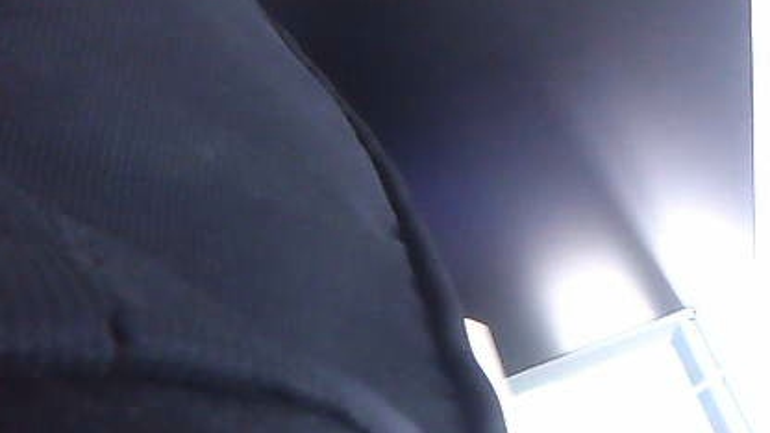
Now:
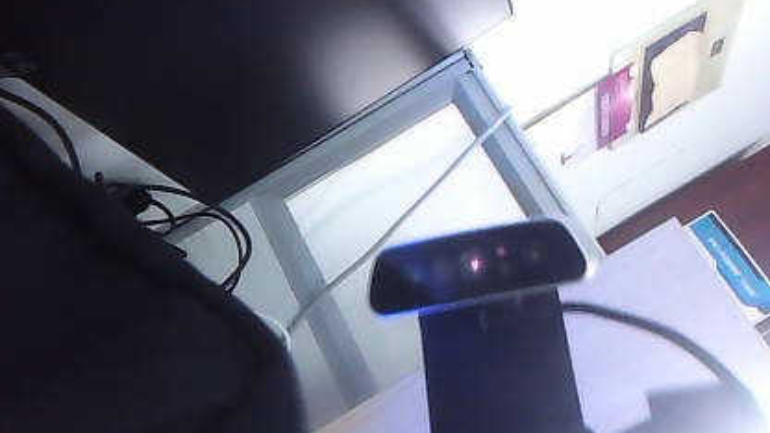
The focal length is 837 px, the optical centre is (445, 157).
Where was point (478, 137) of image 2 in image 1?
[694, 386]
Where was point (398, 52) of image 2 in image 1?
[643, 296]
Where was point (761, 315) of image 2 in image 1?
out of view
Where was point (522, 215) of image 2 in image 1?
out of view
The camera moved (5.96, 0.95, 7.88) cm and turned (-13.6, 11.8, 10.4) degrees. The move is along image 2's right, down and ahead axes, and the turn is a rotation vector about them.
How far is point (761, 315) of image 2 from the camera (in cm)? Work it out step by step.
Match in image 1: out of view, so can't triangulate
Estimated depth ≈ 199.9 cm
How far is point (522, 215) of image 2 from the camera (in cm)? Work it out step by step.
Match in image 1: out of view, so can't triangulate
Estimated depth ≈ 90.8 cm
